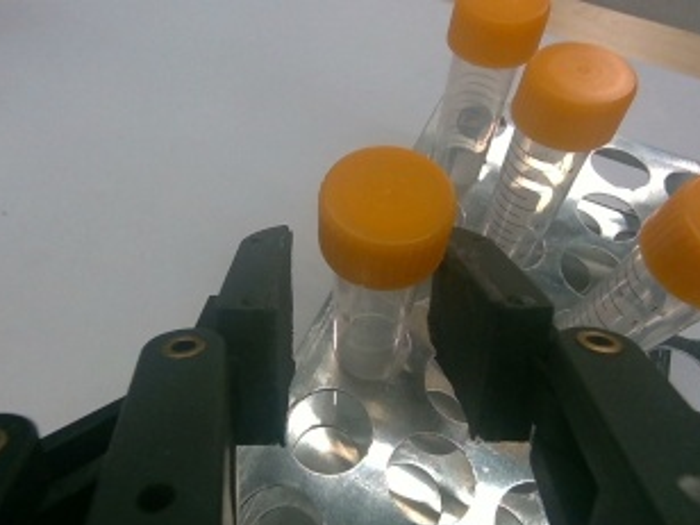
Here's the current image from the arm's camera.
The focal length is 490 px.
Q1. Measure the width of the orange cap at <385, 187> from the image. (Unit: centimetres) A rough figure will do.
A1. 2 centimetres

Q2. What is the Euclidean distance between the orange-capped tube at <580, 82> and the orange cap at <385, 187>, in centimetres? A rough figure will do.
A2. 5 centimetres

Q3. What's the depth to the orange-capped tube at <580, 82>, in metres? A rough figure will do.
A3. 0.09 metres

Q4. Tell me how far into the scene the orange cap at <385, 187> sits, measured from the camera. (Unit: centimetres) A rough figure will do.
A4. 7 centimetres

